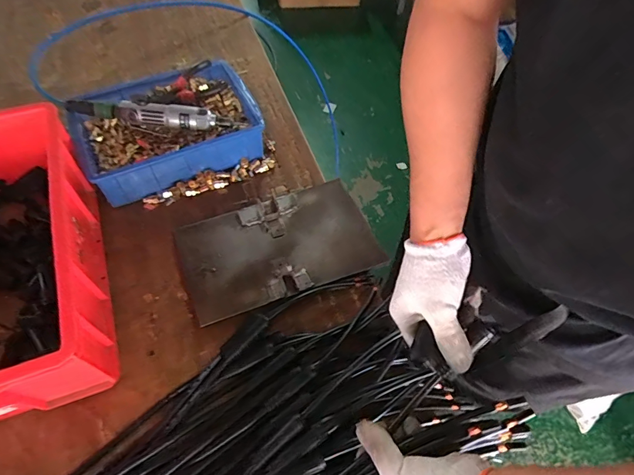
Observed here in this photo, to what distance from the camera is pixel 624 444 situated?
117.6 cm

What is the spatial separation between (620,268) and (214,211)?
563 mm

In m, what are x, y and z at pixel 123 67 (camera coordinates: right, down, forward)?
(-0.412, -0.364, 0.855)

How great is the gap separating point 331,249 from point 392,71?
159.7 cm

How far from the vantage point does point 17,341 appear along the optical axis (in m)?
0.550

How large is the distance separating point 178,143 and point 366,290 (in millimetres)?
408

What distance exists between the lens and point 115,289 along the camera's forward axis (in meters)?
0.594

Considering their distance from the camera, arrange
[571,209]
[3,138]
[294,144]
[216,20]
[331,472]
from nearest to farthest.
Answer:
[571,209]
[331,472]
[3,138]
[294,144]
[216,20]

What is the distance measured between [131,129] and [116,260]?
0.229 m

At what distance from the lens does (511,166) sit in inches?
13.61

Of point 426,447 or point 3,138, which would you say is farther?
point 3,138

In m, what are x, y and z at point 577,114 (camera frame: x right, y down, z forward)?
(0.173, -0.082, 0.266)

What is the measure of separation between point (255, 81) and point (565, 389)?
2.543ft

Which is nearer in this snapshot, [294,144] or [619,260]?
[619,260]

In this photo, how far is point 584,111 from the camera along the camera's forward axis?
0.260 meters

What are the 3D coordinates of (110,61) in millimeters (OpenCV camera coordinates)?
(-440, -375, 852)

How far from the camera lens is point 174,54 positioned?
89.2 centimetres

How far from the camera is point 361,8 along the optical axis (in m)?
2.157

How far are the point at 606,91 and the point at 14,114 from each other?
0.698 metres

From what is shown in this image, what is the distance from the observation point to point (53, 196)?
0.591 metres

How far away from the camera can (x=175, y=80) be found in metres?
0.731

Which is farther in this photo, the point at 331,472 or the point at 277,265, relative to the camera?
the point at 277,265

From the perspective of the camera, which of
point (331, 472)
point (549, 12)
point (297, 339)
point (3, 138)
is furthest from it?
point (3, 138)
